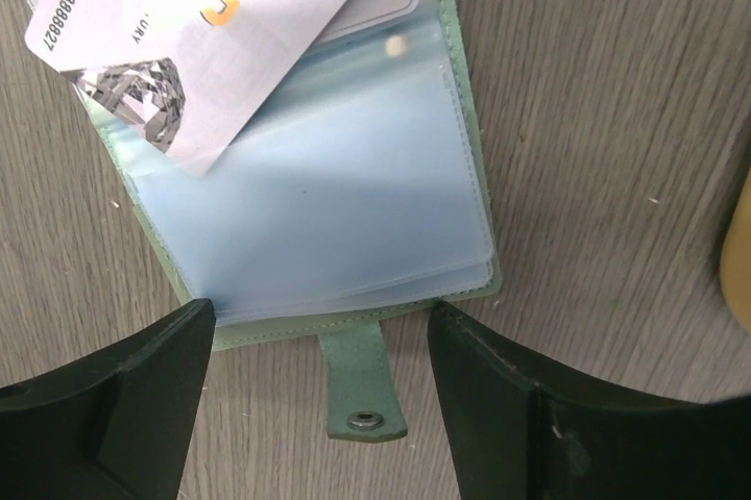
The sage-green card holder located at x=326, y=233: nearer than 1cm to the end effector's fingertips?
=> Nope.
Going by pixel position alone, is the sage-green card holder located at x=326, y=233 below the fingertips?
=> Nope.
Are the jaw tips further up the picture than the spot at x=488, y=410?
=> Yep.
